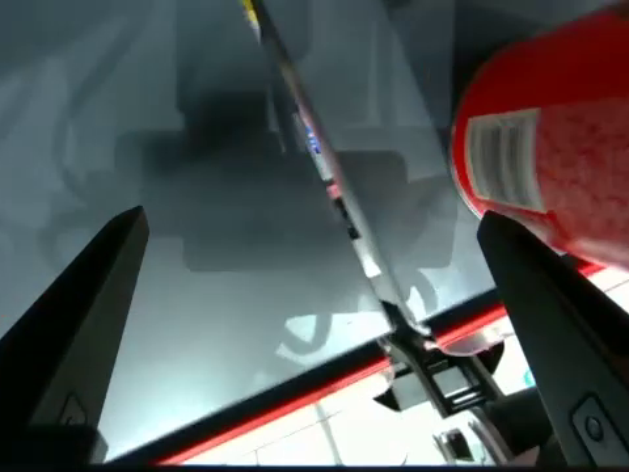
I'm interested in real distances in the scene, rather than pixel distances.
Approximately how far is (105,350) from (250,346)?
72mm

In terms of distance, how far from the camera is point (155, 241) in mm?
152

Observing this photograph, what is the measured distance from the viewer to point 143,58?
0.461 feet

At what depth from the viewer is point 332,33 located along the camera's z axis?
145 mm

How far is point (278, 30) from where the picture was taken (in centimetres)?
14.3

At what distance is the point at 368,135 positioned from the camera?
0.501 ft

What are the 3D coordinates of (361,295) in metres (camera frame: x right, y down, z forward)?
(0.018, 0.023, 0.164)

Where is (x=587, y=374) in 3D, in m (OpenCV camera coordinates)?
(0.051, 0.026, 0.082)

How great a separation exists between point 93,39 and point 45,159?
1.72 inches

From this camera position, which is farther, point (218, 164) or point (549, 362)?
point (218, 164)

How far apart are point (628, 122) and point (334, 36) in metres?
0.094

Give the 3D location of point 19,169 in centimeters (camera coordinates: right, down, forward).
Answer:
(-10.3, -2.3, 14.2)

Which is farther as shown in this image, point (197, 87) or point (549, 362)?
point (197, 87)

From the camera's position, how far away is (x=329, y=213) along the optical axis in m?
0.157

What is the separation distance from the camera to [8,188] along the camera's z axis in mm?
143

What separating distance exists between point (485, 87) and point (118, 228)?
116 mm

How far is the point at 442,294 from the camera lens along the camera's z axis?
0.539ft

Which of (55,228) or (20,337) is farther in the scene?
(55,228)

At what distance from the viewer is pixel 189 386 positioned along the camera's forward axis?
0.163m

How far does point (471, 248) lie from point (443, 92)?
0.185 ft

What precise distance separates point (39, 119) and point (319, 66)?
97 mm
